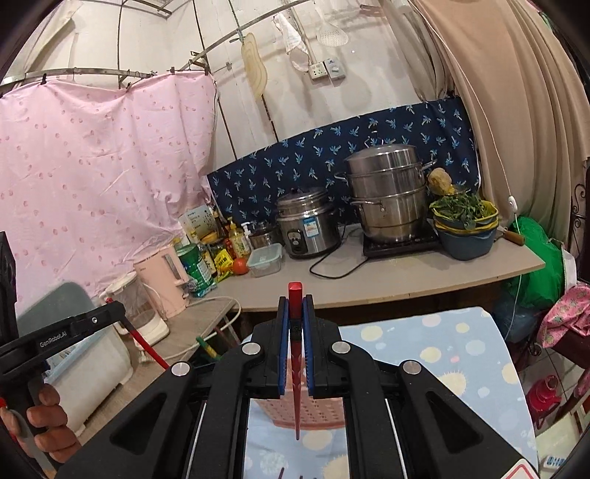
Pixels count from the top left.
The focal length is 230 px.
> depth of the spot at (231, 274)
Approximately 40.9 in.
> Given the spot at (216, 121) and the spot at (153, 335), return the one closer to the camera.
It's the spot at (153, 335).
> Which would the camera see as farther away: the spot at (441, 319) or the spot at (478, 140)?
My answer is the spot at (478, 140).
> How far into the scene is the spot at (299, 254), counting from the camera?
Approximately 37.4 in.
> What is the depth value of the spot at (457, 125)?
The spot at (457, 125) sits about 28.6 in away.
